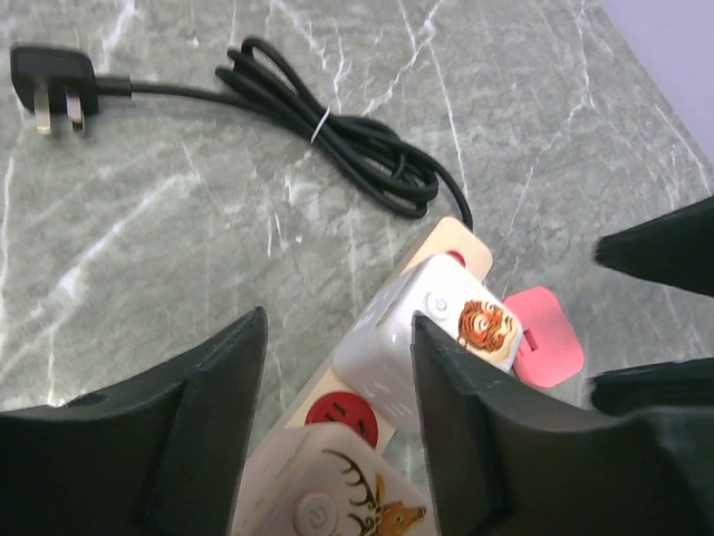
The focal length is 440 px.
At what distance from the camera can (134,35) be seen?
0.28 meters

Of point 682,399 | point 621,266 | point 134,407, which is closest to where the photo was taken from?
point 134,407

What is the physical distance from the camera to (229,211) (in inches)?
10.13

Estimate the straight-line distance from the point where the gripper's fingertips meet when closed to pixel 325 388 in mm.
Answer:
73

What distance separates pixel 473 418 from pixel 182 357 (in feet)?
0.22

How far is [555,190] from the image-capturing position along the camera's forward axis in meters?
0.40

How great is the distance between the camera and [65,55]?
21.8 cm

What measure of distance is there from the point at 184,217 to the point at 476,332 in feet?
0.56

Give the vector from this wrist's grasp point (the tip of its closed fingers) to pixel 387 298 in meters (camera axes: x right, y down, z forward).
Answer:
(0.020, -0.005, 0.047)

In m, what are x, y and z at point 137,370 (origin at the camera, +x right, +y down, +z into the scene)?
(-0.104, 0.047, 0.206)

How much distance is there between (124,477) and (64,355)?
169 mm

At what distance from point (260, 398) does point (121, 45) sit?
0.23 meters

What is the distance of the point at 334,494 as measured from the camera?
134mm

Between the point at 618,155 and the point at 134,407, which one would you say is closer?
the point at 134,407

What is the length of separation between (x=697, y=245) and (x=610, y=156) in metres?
0.33

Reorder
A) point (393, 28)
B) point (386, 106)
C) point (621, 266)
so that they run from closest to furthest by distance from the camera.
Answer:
point (621, 266)
point (386, 106)
point (393, 28)

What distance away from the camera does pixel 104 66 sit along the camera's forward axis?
0.26 m

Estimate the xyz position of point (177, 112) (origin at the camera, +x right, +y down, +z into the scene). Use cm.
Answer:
(-11.0, -9.8, 26.9)

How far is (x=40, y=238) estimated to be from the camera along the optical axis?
21.1cm

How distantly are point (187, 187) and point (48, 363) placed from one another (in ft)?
0.38

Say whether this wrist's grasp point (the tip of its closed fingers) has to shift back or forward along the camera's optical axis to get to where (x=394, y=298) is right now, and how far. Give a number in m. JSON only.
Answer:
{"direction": "forward", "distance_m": 0.036}

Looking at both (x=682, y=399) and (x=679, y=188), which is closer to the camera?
(x=682, y=399)

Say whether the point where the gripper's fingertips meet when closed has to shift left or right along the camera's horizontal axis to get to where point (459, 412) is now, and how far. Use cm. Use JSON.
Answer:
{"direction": "right", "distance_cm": 2.5}

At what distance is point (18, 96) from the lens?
0.763 ft

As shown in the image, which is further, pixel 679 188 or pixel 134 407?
pixel 679 188

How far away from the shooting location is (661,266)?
19.0 centimetres

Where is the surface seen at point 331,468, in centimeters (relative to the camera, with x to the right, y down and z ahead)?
(-0.7, 6.2, 13.6)
